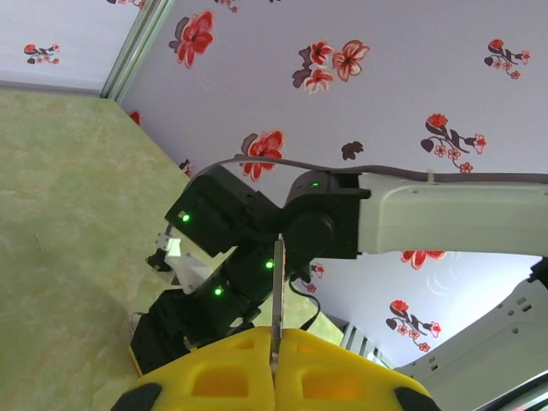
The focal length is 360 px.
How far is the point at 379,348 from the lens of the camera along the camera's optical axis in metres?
0.740

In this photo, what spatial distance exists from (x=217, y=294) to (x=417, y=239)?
18.2 centimetres

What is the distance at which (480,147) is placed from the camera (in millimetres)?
608

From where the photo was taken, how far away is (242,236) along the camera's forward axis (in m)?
0.313

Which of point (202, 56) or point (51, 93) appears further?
point (202, 56)

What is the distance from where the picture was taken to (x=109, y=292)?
44.5cm

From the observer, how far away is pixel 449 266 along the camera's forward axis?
660mm

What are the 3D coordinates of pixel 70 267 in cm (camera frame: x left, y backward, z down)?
(24.6, -43.6, 7.5)

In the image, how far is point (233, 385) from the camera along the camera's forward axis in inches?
2.79

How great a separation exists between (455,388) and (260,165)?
0.526 meters

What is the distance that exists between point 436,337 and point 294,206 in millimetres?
564

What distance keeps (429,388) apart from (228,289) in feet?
0.729

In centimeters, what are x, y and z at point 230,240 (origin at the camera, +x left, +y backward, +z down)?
(3.8, -31.6, 3.0)

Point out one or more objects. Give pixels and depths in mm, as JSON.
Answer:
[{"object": "key", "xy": [277, 294], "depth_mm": 93}]

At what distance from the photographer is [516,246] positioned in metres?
0.276

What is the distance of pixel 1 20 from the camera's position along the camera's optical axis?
0.558 meters

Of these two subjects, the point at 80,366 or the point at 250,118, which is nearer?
the point at 80,366
